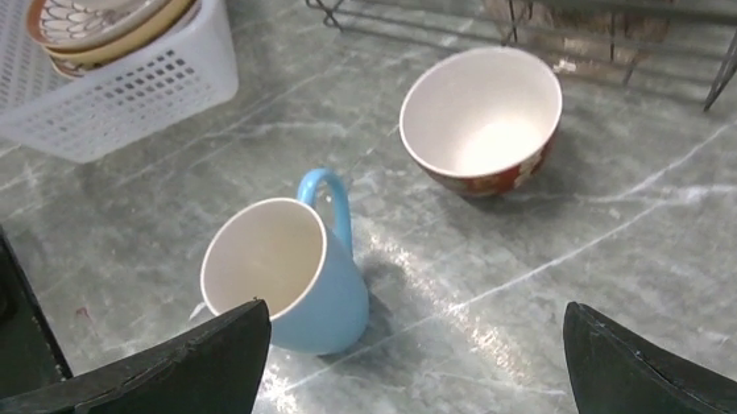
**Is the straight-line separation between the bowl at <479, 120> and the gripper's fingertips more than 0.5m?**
nope

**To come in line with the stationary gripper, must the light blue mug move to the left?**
nope

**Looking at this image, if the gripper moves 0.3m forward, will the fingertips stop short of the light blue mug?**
nope

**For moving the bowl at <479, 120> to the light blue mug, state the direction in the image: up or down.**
down

